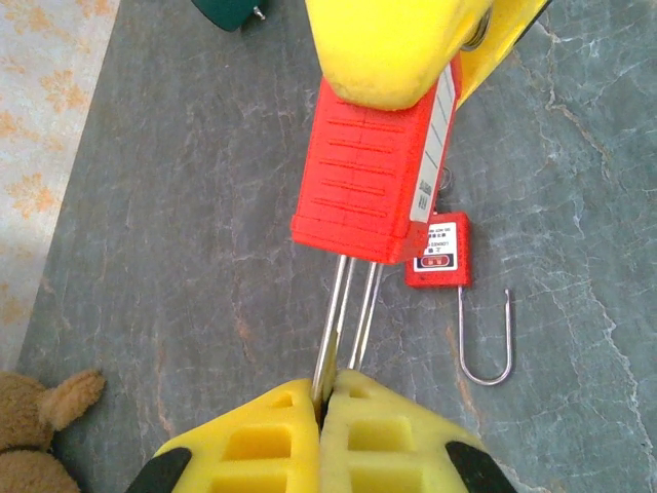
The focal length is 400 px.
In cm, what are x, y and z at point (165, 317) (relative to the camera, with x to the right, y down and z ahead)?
(-15.0, 6.7, 38.2)

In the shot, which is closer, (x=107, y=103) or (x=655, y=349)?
(x=655, y=349)

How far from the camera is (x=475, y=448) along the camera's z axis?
6.1 cm

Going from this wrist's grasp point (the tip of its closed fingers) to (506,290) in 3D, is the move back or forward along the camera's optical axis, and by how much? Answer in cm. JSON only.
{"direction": "forward", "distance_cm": 14.8}

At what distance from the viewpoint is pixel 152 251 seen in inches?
16.31

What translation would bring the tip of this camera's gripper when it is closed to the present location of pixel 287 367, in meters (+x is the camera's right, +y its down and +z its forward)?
(-0.028, 0.056, 0.212)

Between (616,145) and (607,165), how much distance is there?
0.01 m

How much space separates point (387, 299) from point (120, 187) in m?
0.36

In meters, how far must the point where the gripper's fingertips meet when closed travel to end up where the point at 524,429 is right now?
0.18

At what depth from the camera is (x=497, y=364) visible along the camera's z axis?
238mm

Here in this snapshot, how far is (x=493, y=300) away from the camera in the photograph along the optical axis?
247 millimetres

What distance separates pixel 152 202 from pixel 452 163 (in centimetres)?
31.4

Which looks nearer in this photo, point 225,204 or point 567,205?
point 567,205

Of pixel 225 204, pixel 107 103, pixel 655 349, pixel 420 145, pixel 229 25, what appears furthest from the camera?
pixel 107 103

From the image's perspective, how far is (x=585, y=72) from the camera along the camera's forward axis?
251 mm

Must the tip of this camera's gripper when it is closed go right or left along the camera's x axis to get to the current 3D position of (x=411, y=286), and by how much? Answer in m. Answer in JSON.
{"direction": "right", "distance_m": 0.055}

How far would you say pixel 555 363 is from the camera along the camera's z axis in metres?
0.22

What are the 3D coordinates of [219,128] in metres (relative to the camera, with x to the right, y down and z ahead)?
(-0.106, -0.120, 0.409)

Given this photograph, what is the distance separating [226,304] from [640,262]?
0.29 m

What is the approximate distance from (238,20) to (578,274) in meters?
0.38

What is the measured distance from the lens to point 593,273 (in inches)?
8.83

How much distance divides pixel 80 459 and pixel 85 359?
9.6cm

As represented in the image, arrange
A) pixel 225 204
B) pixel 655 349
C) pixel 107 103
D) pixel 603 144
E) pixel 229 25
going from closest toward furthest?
pixel 655 349
pixel 603 144
pixel 225 204
pixel 229 25
pixel 107 103

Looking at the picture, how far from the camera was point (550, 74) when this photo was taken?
0.26 metres

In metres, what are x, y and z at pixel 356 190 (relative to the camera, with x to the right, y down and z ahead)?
(0.006, -0.010, 0.068)

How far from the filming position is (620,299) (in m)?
0.22

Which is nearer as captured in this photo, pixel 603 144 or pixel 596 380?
pixel 596 380
